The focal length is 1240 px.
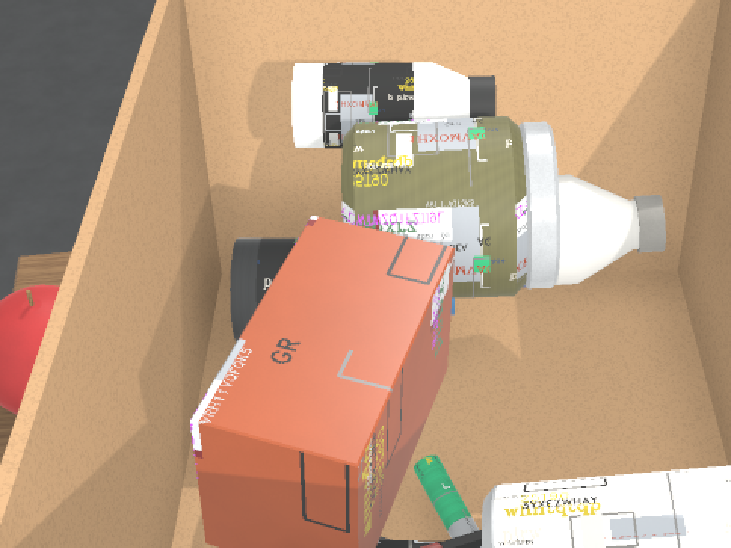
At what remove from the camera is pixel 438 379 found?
57.2 cm

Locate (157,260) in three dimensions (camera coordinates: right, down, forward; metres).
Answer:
(-0.101, -0.007, 0.600)

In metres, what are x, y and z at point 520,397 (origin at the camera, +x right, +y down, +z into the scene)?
(0.087, 0.069, 0.706)

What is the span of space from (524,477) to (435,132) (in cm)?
20.0

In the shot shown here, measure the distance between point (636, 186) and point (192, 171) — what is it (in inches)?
10.35

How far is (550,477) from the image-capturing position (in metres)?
0.66

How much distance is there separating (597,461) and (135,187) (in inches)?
11.39

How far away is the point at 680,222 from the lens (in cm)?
75.9

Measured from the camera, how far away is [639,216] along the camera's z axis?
648mm

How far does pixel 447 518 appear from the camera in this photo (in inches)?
24.63

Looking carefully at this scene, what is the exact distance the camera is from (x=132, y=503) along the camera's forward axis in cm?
54.7

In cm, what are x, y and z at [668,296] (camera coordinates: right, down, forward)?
(18.5, 1.4, 76.6)

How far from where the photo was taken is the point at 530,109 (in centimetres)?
70.9

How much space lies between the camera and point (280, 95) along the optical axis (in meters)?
0.71

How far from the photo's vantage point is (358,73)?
62.0cm
